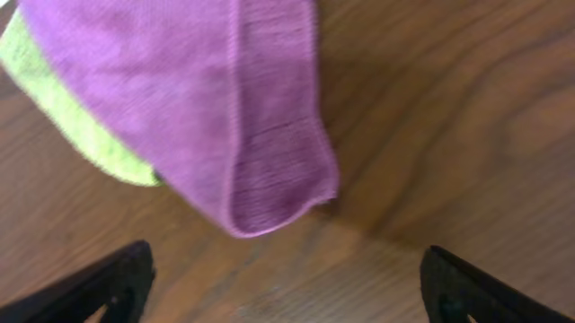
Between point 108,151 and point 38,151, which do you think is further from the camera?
point 38,151

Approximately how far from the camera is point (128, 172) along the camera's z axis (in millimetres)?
169

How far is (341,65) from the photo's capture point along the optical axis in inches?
6.55

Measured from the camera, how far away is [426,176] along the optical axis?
0.143 meters

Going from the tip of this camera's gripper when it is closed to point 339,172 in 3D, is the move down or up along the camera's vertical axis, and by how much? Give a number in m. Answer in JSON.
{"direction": "up", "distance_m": 0.028}

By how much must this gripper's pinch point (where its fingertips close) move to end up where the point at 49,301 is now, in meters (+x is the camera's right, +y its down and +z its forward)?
(-0.048, -0.006, -0.035)

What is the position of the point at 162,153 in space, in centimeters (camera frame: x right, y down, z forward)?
(-6.6, -0.3, 15.7)

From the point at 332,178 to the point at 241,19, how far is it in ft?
0.311

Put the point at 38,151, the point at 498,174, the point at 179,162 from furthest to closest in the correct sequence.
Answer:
1. the point at 38,151
2. the point at 179,162
3. the point at 498,174

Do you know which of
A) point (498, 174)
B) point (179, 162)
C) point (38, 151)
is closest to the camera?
point (498, 174)

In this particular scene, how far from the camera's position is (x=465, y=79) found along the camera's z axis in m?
0.146

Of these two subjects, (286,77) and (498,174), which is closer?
(498,174)

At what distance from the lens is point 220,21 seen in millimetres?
145

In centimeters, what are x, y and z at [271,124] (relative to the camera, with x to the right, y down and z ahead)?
(-0.7, -2.0, 16.1)

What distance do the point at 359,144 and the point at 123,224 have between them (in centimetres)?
15.8

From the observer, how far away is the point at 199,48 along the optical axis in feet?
0.484

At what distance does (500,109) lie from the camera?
0.455 ft

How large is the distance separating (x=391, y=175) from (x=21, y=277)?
262mm

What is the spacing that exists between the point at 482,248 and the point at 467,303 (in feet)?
0.248

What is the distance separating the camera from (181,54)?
148 mm

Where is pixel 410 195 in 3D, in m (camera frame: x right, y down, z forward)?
(0.062, 0.017, 0.143)

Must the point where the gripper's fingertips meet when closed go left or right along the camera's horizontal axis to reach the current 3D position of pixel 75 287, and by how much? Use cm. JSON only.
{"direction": "left", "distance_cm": 4.7}

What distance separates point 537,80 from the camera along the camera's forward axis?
136mm

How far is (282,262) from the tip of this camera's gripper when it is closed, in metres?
0.064

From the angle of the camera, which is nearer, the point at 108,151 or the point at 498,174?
the point at 498,174

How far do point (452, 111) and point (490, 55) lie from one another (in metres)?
0.034

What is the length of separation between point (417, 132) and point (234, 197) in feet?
0.334
